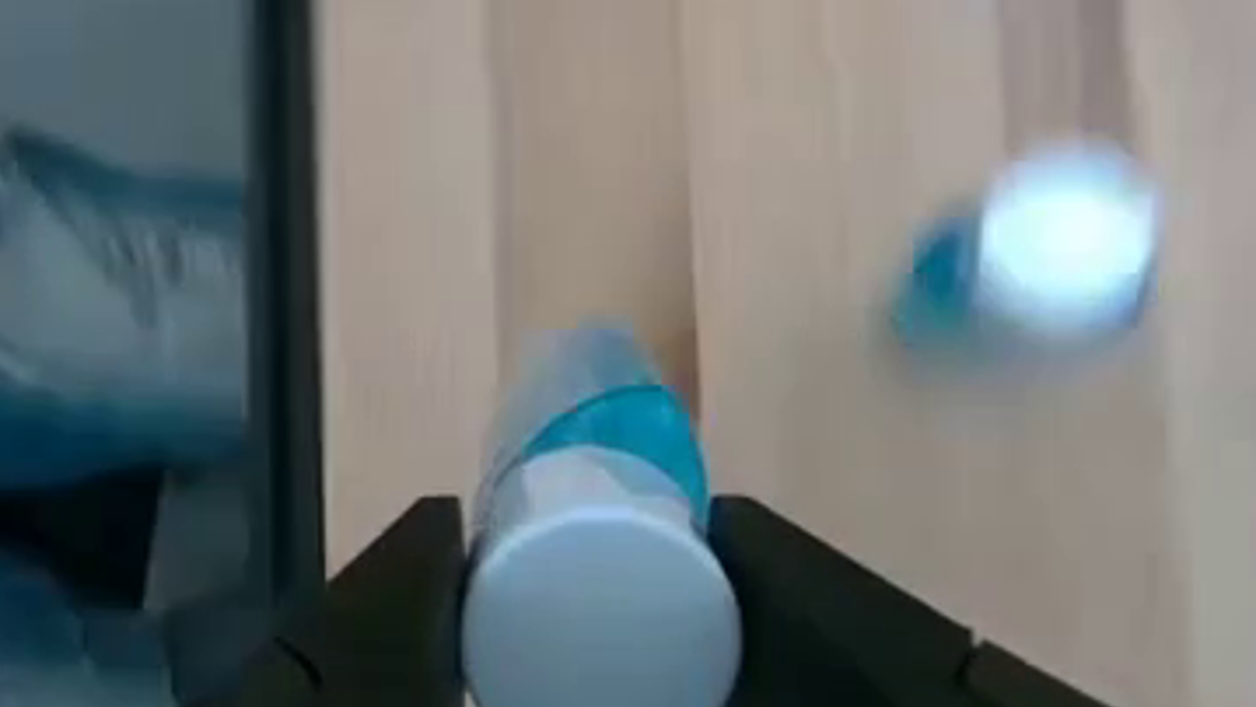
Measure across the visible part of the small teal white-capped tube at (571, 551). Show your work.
Actual span ≈ 1.8 cm
Edge pixels: (474, 551), (711, 551)
Span in the image = 711 − 474 = 237 px
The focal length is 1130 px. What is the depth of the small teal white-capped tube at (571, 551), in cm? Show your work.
Distance = focal length × actual span ÷ span in the image = 1130 × 1.8 ÷ 237 = 8.6 cm
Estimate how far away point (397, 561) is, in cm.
8.7
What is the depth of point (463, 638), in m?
0.086
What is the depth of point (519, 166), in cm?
26.1
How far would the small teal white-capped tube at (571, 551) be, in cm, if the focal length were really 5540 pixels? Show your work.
Distance = focal length × actual span ÷ span in the image = 5540 × 1.8 ÷ 237 = 42.1 cm
